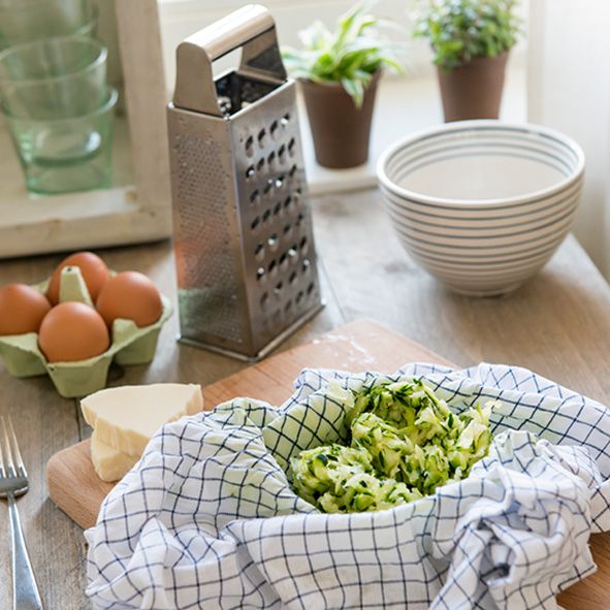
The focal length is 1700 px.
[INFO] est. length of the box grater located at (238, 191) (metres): 0.24
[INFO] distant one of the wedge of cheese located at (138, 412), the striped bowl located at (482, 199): striped bowl
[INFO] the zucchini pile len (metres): 0.12
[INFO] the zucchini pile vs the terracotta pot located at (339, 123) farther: terracotta pot
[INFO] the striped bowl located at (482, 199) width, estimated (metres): 0.14
